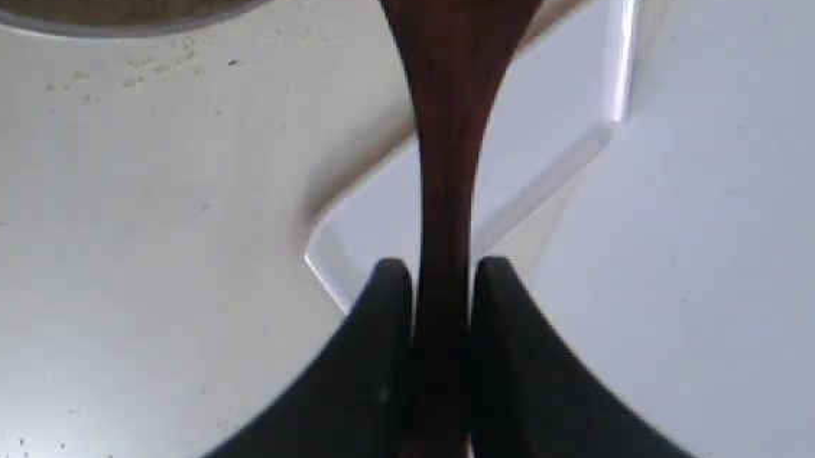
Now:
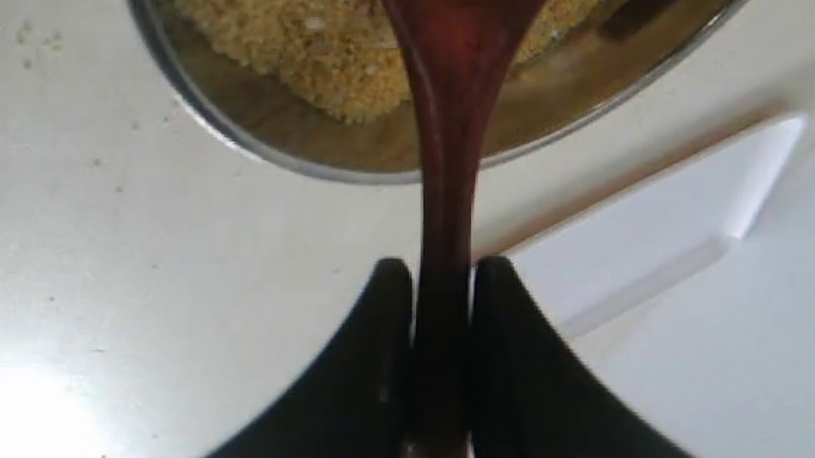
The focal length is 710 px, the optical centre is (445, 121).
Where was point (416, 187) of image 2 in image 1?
[256, 104]
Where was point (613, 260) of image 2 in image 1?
[501, 160]
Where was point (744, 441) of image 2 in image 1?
[667, 303]
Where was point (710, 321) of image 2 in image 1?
[614, 203]
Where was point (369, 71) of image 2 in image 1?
out of view
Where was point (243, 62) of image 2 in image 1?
out of view
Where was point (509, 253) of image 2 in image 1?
[382, 162]
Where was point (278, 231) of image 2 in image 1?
[121, 170]
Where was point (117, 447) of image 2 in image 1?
[36, 429]
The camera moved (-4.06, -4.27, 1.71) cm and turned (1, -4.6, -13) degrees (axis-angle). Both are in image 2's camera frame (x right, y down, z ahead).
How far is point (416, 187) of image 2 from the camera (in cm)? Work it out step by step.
Same point in image 1: (256, 104)
Lens distortion: small
With the camera's turn undone = (256, 104) rotated by (-1, 4.6, 13) degrees = (323, 82)
Shift in y = 82 - 187 = -105 px
Pixels from centre = 82 - 121 = -39 px
Depth = (focal length * move down - pixels from centre * move ahead) / shift = (710 * (-4.27) - (-39) * 1.71) / (-105) = (-3031.7 - (-66.69)) / (-105) = -2965.01 / (-105) = 28.2 cm
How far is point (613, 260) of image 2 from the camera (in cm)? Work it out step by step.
Same point in image 1: (501, 160)
Lens distortion: small
With the camera's turn undone = (501, 160) rotated by (-1, 4.6, 13) degrees = (547, 191)
Shift in y = 191 - 260 = -69 px
Pixels from centre = 191 - 121 = 70 px
Depth = (focal length * move down - pixels from centre * move ahead) / shift = (710 * (-4.27) - 70 * 1.71) / (-69) = (-3031.7 - 119.7) / (-69) = -3151.4 / (-69) = 45.7 cm
